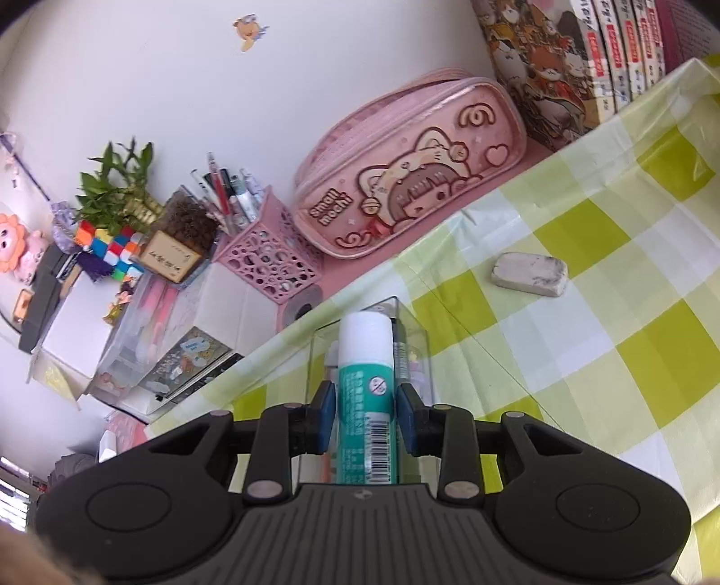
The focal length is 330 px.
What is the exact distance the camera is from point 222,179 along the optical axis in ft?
0.95

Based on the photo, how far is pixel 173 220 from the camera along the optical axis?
0.30 metres

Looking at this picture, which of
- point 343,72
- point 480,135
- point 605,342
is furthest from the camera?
point 343,72

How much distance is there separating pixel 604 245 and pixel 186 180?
40.5 centimetres

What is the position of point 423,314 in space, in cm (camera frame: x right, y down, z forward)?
(4.6, 0.1, 24.9)

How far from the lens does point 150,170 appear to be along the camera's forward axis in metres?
0.30

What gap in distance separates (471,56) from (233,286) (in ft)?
1.15

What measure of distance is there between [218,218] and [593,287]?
33.9 centimetres

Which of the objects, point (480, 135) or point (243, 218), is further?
point (243, 218)

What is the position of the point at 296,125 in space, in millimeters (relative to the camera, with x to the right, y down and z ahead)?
(-68, -193, 303)

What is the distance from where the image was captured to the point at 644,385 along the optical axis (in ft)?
0.41

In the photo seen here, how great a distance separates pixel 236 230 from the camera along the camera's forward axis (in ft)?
1.04

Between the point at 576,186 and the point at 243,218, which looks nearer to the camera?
the point at 576,186

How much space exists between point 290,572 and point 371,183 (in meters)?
0.27

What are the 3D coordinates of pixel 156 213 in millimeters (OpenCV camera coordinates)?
(-225, -109, 304)

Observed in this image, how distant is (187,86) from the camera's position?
0.25m

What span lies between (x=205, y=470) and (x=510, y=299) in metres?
0.20

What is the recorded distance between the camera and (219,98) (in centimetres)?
26.6

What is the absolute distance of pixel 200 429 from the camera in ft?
0.26

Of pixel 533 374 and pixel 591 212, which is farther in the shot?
pixel 591 212

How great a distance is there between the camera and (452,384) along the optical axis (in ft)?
0.67

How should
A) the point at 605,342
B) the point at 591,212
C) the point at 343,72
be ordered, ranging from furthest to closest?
1. the point at 343,72
2. the point at 591,212
3. the point at 605,342

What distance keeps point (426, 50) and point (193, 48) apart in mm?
231
